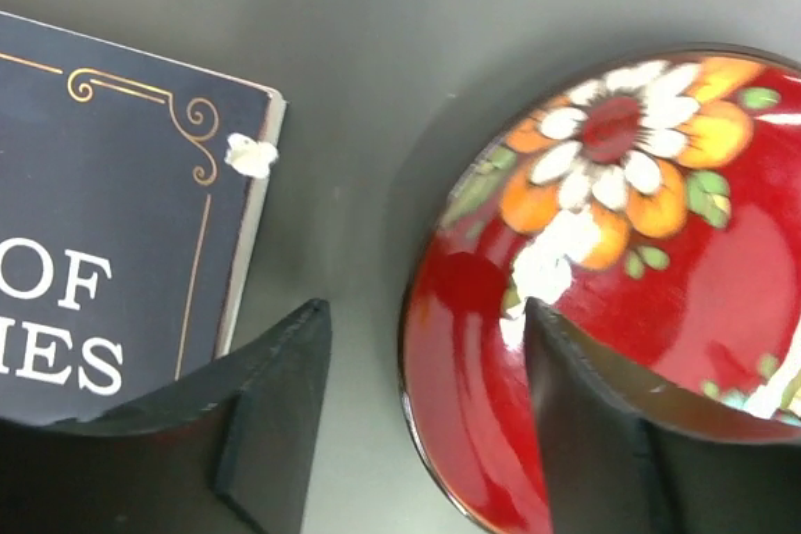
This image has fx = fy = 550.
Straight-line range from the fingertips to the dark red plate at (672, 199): 79 millimeters.
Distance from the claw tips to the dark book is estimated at 82 millimeters.
